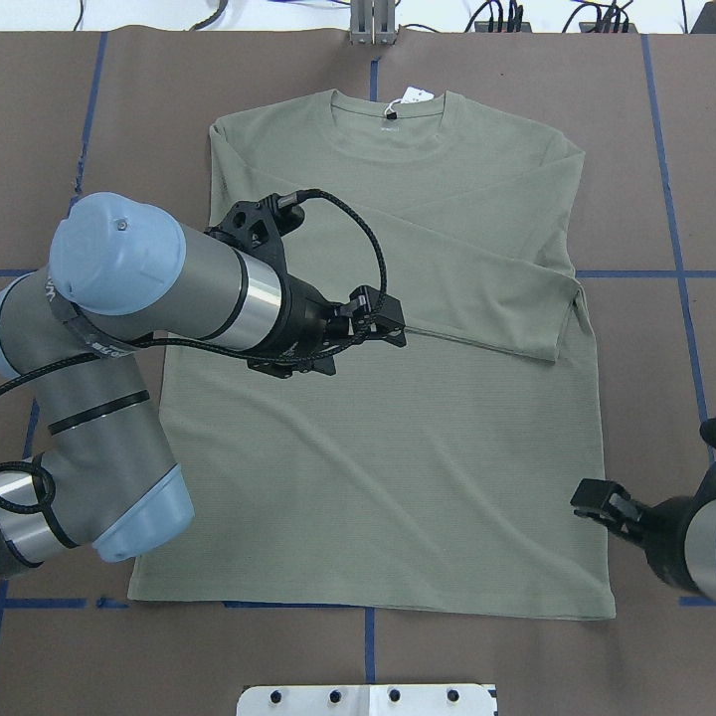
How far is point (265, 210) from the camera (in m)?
0.59
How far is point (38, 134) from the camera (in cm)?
97.4
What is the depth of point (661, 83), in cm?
101.8
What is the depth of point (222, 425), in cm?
82.5
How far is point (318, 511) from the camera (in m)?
0.79
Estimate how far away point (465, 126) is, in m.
0.98
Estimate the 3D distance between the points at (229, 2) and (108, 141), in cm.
40.5
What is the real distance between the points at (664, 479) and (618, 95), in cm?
55.9
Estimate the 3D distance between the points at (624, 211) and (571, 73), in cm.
24.3
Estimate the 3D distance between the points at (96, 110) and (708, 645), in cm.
102.8
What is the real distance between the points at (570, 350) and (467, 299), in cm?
14.2
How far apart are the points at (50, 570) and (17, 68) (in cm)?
72.6
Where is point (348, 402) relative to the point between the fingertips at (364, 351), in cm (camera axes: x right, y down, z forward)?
-2.4, 6.0, 13.4
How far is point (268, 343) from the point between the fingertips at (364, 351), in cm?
16.5
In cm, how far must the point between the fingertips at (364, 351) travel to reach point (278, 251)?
17.1
